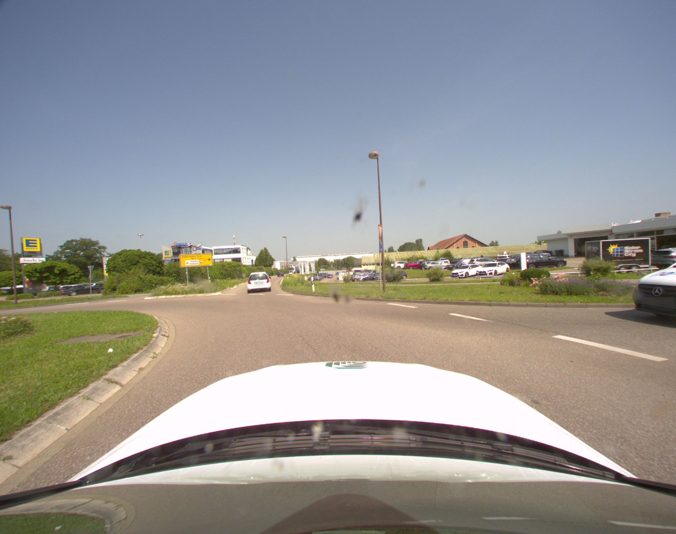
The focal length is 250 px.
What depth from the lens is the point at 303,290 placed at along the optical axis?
1724cm

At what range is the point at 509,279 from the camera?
14131mm

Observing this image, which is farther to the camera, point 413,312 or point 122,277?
point 122,277

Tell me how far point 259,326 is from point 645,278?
985cm

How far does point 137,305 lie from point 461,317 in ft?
59.3

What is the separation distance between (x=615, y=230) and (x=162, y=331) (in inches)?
2202

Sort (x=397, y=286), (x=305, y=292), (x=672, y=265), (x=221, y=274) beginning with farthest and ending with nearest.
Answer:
(x=221, y=274) > (x=397, y=286) > (x=305, y=292) > (x=672, y=265)

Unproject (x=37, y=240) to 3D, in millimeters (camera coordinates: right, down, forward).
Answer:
(-44012, -3636, 36510)

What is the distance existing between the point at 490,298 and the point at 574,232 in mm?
47064

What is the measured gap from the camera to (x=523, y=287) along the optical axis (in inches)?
494

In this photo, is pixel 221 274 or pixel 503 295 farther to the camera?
pixel 221 274

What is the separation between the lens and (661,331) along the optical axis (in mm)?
5006

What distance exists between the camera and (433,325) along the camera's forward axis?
21.0ft

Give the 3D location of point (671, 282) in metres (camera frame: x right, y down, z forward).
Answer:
(7.14, 0.36, 5.50)

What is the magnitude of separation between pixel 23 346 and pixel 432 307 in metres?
10.4

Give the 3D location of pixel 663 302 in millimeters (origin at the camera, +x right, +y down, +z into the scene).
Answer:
(7086, 802, 5594)

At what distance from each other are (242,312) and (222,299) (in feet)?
20.8

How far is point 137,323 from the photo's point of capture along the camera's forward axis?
7440 millimetres

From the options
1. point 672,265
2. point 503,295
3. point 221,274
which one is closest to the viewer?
point 672,265

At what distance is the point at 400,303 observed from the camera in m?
10.2

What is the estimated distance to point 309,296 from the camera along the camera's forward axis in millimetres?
15228

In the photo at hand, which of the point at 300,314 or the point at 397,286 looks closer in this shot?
the point at 300,314

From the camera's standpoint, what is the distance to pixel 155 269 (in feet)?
109
